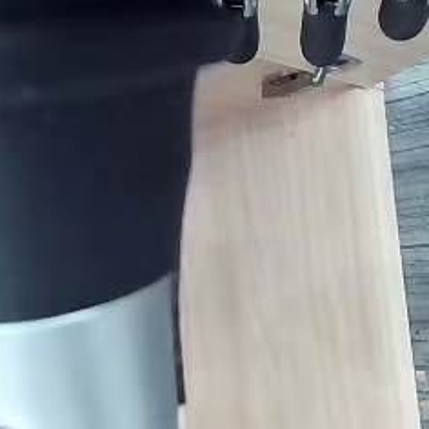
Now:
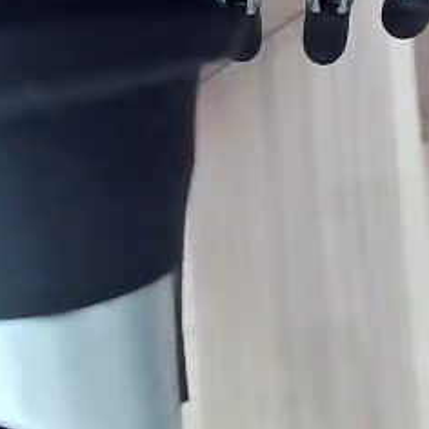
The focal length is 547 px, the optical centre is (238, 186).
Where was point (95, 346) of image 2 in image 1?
on the gripper
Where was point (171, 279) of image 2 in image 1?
on the gripper
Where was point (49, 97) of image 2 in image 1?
on the gripper
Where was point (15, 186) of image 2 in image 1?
on the gripper
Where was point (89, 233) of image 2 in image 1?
on the gripper
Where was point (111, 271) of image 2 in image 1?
on the gripper
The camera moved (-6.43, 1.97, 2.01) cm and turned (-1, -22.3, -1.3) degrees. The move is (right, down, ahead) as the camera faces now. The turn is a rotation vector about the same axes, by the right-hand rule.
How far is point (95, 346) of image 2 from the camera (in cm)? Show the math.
Match in image 1: it moves with the camera, so can't triangulate
Depth by eye ≈ 6.8 cm
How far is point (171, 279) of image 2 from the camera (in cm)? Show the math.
Match in image 1: it moves with the camera, so can't triangulate
Depth by eye ≈ 7.5 cm
